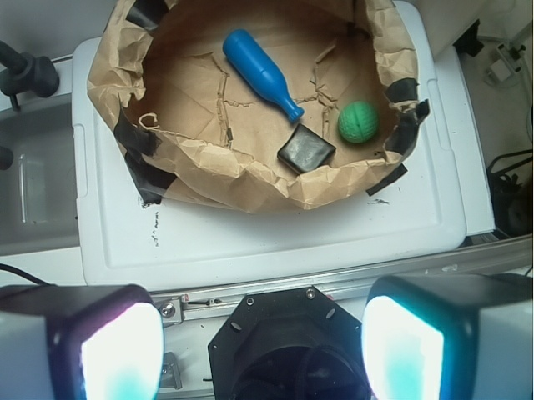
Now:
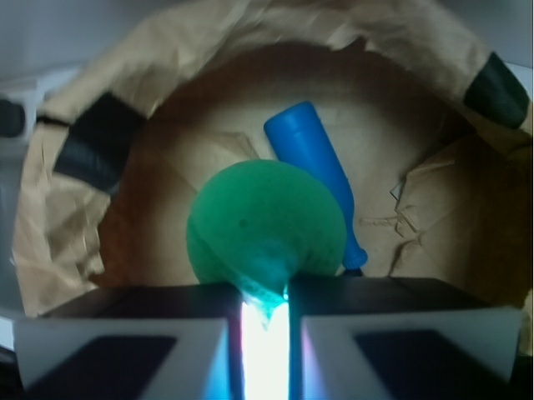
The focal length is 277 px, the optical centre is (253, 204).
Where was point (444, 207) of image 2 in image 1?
[344, 83]
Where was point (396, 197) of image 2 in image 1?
[314, 82]
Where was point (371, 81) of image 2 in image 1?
[283, 19]
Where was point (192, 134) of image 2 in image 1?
[181, 62]
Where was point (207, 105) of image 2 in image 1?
[189, 44]
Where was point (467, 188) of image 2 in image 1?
[355, 70]
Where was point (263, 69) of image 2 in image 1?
[221, 19]
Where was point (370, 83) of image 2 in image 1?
[283, 20]
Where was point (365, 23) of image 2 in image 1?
out of view
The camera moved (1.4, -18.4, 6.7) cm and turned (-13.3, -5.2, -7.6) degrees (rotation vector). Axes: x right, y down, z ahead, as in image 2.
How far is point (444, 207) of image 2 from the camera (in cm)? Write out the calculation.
Match in image 1: (344, 83)
Lens distortion: too large to triangulate
Depth ≈ 18.4 cm
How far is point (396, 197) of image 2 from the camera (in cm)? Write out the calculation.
Match in image 1: (314, 82)
Lens distortion: small
Corrected for the turn = (314, 82) rotated by (13.3, 5.2, 7.6) degrees = (375, 3)
Parallax in y = 3 − 197 = -194 px
Pixels from centre = 3 − 204 = -201 px
Depth = (focal length × move down − pixels from centre × move ahead) ÷ parallax = (277 × (-18.4) − (-201) × 6.7) ÷ (-194) = (-5096.8 − (-1346.7)) ÷ (-194) = -3750.1 ÷ (-194) = 19.3 cm
